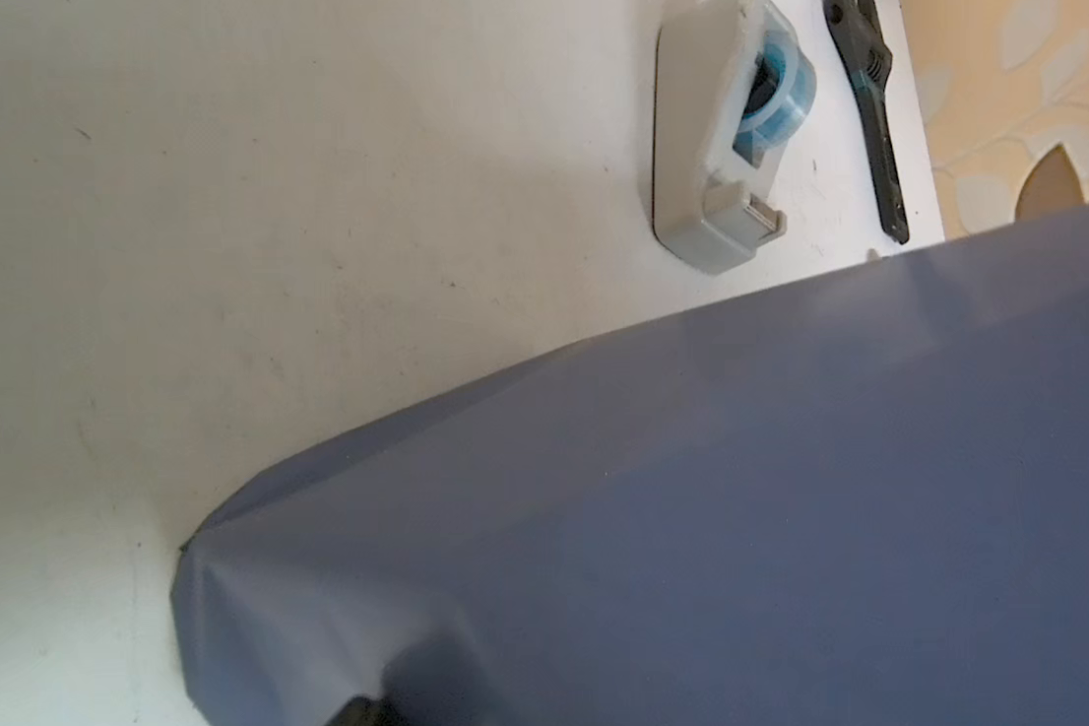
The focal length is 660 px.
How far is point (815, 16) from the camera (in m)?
0.474
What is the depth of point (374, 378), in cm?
19.7
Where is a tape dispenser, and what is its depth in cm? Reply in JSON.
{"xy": [717, 134], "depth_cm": 29.1}
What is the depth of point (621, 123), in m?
0.298
